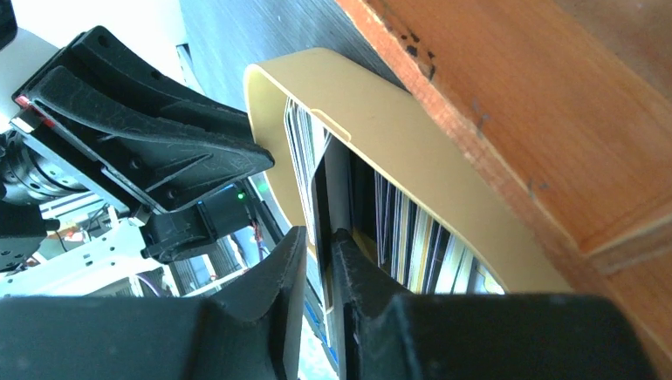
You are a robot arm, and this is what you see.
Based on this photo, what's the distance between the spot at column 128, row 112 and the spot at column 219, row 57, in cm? Straight line: 23.5 centimetres.
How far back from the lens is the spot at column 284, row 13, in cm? That's 22.4 centimetres.
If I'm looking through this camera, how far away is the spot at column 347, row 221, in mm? 155 millimetres from the camera.
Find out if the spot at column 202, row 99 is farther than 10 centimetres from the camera yes
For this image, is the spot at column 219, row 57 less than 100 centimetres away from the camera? yes
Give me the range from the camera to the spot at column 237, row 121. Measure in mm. 225 millimetres or so.
